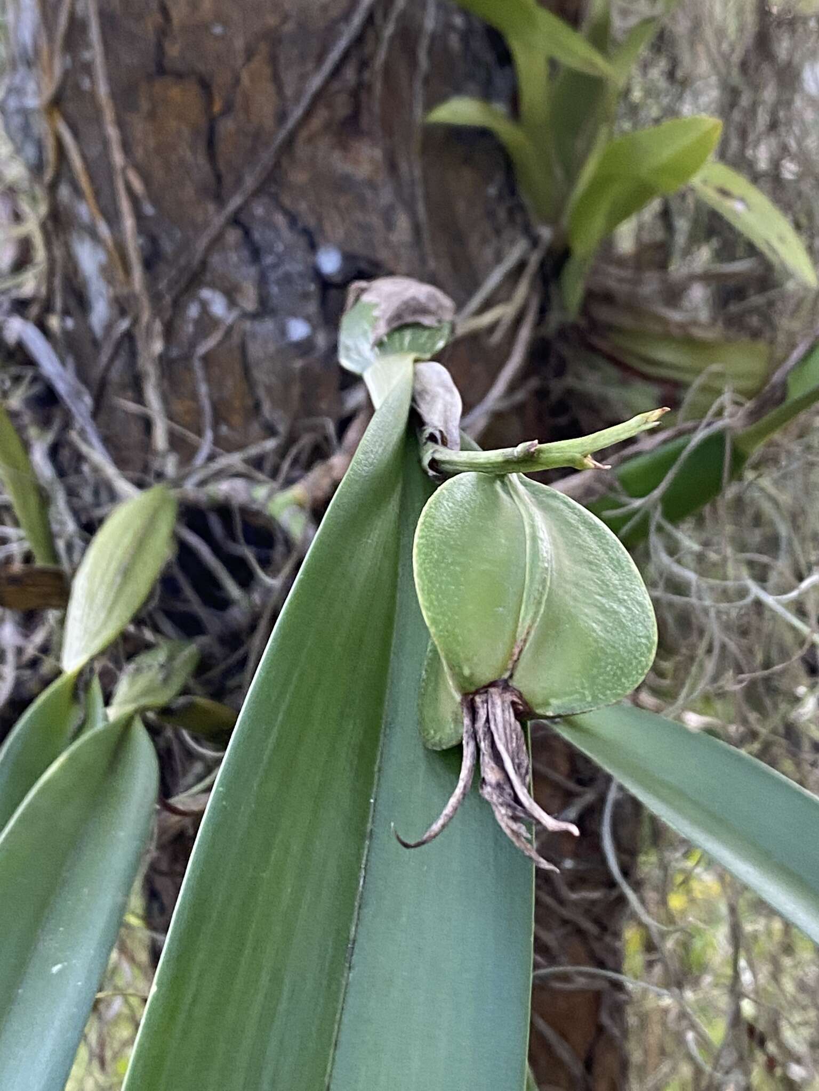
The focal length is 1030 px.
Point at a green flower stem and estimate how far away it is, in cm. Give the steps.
Location: (537, 452)
Edges: (428, 469), (655, 425)
Size in pixels = √((655 − 428)² + (469 − 425)²) = 231 px
Physical size ≈ 3.6 cm
Depth = focal length × physical size ÷ size in pixels = 1030 × 3.6 ÷ 231 = 16.1 cm
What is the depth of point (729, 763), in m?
0.202
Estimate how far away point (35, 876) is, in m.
0.211
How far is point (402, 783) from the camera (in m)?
0.183
